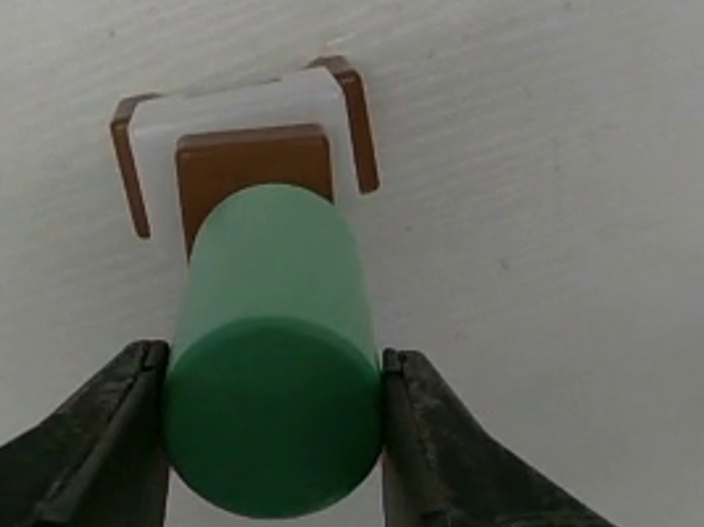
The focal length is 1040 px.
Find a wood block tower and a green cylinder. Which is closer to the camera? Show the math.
Wood block tower: pixel (249, 154), depth: about 20.0 cm
Green cylinder: pixel (267, 338), depth: about 13.1 cm
Compare the depths: 13.1 < 20.0
Closer: green cylinder
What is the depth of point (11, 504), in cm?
8.7
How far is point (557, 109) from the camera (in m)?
0.28
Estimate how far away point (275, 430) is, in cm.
13.5
